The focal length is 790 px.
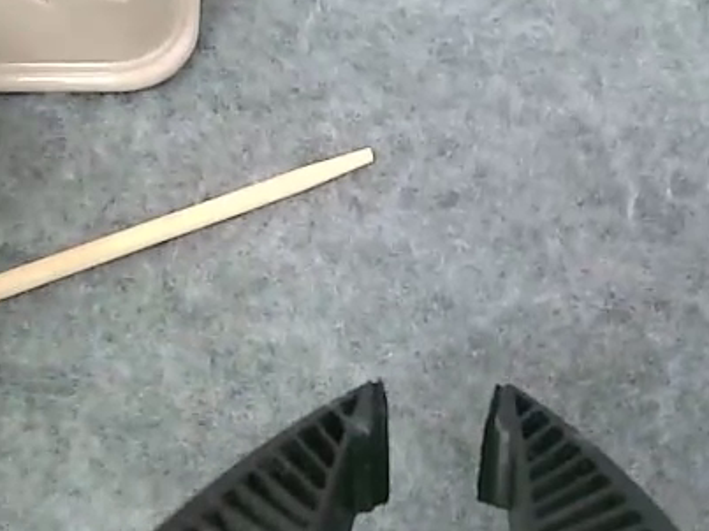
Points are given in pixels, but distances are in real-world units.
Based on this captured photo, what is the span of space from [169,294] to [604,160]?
0.375ft

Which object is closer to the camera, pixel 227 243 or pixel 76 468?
pixel 76 468

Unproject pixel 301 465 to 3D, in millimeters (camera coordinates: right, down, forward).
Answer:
(-7, 28, 113)

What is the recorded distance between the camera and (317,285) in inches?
7.64

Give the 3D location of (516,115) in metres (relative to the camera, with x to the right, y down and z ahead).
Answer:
(0.043, -0.040, 0.209)

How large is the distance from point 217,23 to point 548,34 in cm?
9.0

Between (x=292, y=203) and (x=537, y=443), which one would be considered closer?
(x=537, y=443)

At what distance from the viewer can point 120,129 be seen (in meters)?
0.21

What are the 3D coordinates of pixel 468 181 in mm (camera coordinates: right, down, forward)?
(29, -22, 203)

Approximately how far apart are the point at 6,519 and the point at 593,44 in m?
0.18

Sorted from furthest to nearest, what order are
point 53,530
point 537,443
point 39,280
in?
point 39,280 → point 53,530 → point 537,443

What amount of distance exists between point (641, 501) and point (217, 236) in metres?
0.13

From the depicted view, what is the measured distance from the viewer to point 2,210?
20.2 centimetres

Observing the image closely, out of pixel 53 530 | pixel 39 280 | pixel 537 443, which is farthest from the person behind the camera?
pixel 39 280

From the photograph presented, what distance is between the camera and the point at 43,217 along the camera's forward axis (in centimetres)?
20.1

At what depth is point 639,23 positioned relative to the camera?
219 mm

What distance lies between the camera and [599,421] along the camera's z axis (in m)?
0.18

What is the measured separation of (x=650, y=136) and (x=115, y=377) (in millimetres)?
146

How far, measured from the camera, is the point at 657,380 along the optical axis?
181 mm

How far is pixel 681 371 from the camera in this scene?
182 millimetres

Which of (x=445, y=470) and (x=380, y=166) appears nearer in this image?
(x=445, y=470)

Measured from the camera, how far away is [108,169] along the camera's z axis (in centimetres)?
20.6
